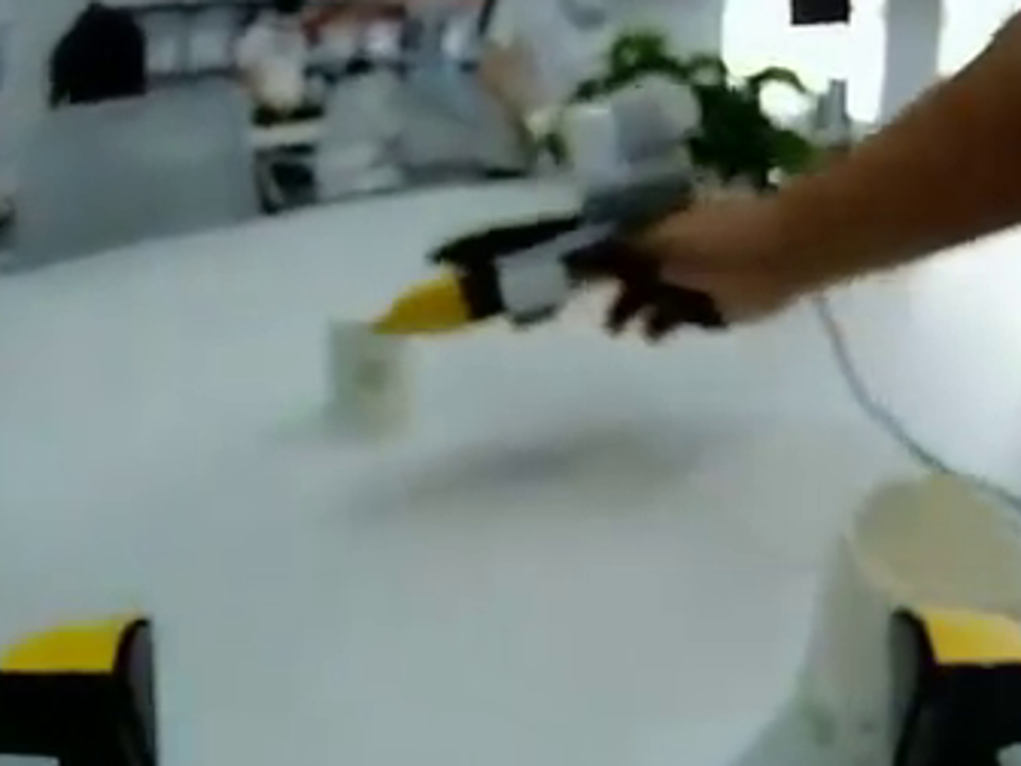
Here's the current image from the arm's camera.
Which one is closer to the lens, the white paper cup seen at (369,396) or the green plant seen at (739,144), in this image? white paper cup
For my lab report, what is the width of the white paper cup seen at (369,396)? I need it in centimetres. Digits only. 5.3
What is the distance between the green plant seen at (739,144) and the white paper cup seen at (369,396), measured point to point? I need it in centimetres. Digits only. 57.3
